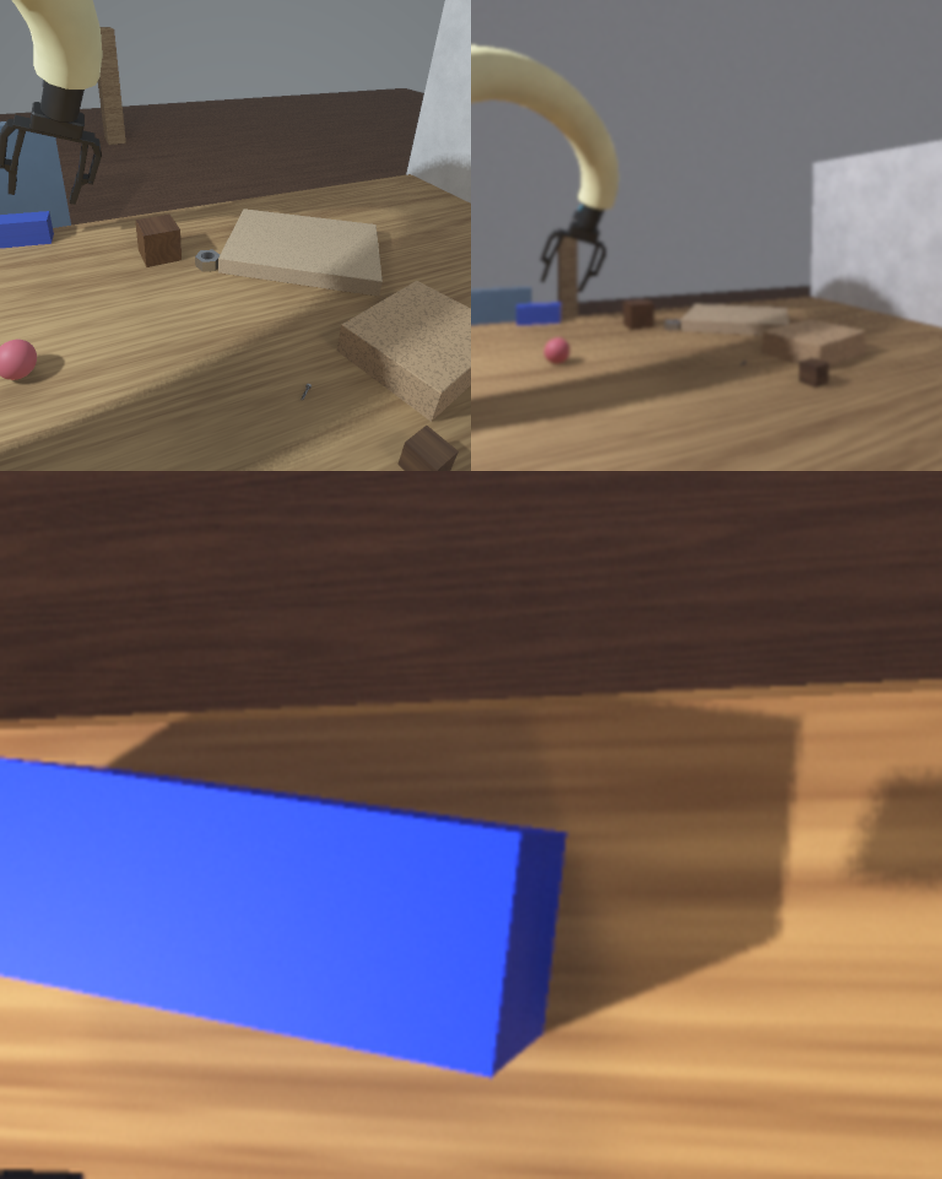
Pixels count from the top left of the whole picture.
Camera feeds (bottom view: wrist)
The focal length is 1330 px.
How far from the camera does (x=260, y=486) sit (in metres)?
1.046

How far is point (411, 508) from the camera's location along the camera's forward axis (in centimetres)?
101.7

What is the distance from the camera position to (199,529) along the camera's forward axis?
1.058 m

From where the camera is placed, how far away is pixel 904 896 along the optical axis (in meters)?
0.217

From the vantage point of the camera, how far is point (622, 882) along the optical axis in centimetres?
22.7

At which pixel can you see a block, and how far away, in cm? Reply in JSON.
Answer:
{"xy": [263, 909], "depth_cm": 19.7}
